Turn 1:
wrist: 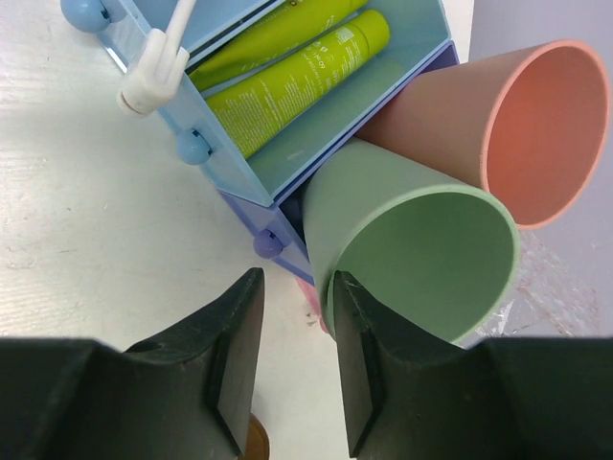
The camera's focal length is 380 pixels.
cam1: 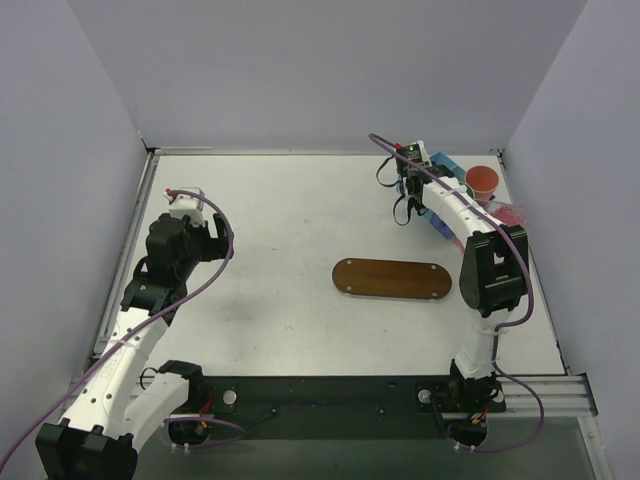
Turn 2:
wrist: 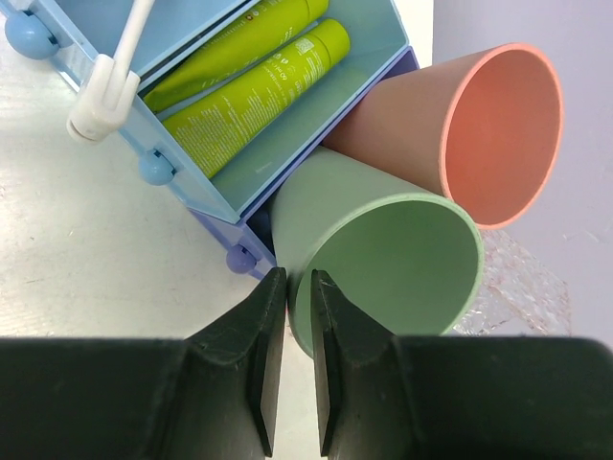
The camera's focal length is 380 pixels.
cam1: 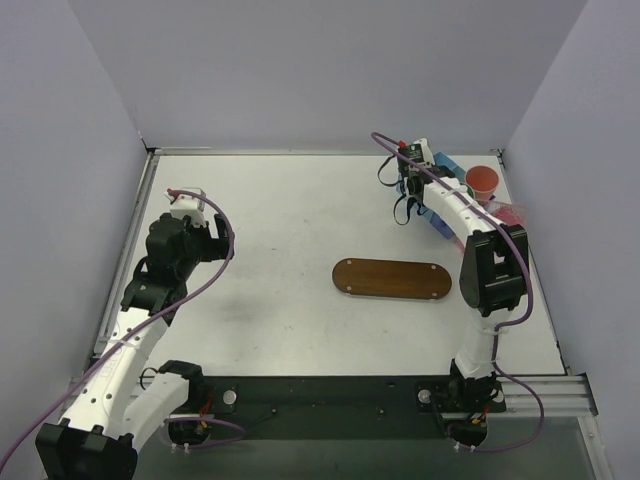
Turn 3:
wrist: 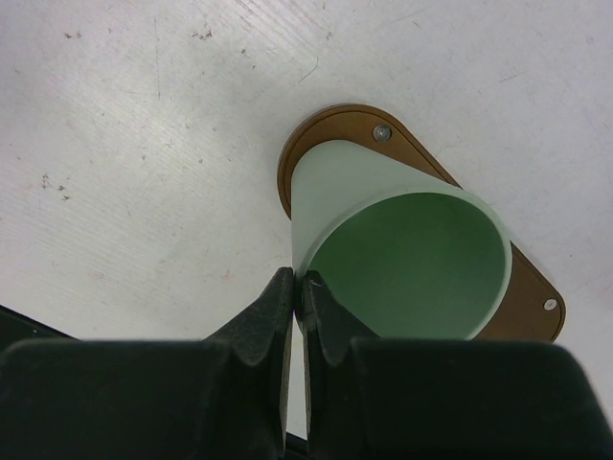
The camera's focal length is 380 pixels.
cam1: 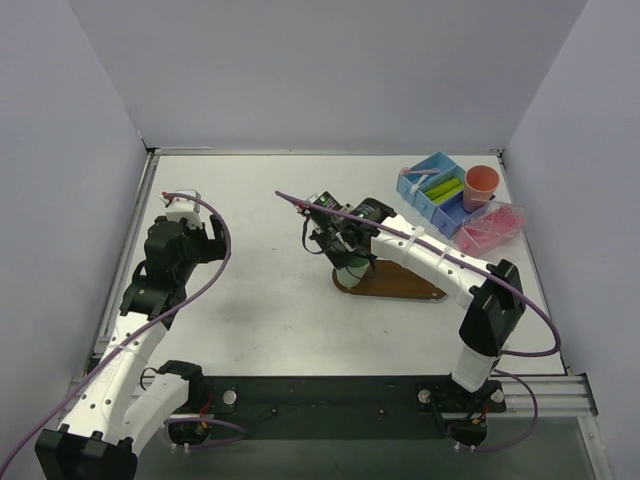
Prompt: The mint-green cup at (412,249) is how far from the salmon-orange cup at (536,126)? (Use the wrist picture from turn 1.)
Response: Approximately 4.1 in

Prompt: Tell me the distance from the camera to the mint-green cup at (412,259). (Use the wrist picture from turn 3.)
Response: Approximately 8.0 in

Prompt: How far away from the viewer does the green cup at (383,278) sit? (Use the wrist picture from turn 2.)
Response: Approximately 8.2 in

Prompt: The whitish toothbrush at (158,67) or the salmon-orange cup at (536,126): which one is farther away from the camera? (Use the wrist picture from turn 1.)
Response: The salmon-orange cup

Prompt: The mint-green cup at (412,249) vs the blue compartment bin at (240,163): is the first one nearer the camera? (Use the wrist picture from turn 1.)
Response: No

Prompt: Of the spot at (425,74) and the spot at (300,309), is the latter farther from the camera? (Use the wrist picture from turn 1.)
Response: Yes

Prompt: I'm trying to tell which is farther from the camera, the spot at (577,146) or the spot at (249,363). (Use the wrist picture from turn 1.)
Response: The spot at (577,146)

